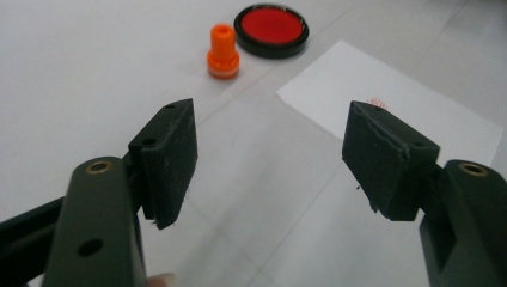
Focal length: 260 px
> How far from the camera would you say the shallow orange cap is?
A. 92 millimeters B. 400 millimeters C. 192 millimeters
C. 192 millimeters
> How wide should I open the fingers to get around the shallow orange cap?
19 millimeters
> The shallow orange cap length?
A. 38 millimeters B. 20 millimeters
A. 38 millimeters
